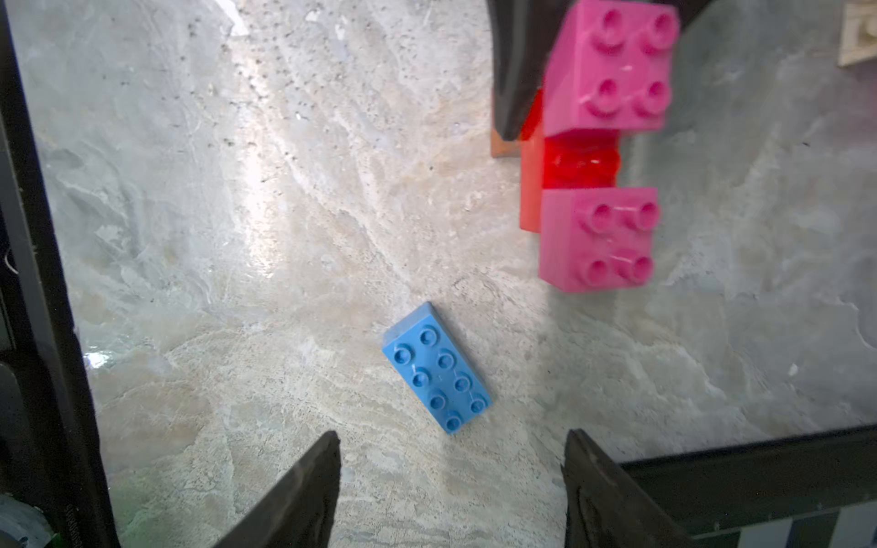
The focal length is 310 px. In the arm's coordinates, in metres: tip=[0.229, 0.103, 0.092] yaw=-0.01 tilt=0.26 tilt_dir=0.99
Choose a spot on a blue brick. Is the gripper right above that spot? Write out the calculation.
Blue brick: pixel (437, 368)
Spot straight below the gripper: (430, 344)
Gap right in the picture ≈ 0.004 m
Gap up in the picture ≈ -0.014 m
Picture right, in the arm's axes = (cos(yaw), sin(yaw)) = (cos(-0.01), sin(-0.01)) = (1.000, -0.010)
Picture up, in the arm's axes = (-sin(yaw), cos(yaw)) = (0.010, 1.000)
Move = gap right × picture right + gap up × picture up = 0.004 × (1.000, -0.010) + (-0.014) × (0.010, 1.000) = (0.004, -0.014) m
Goal = tip + move = (0.229, 0.103) + (0.004, -0.014) = (0.233, 0.089) m
Length of the move = √(0.004² + (-0.014)²) = 0.015 m
Lined up (within 0.02 m)? 0.015 < 0.02, so yes
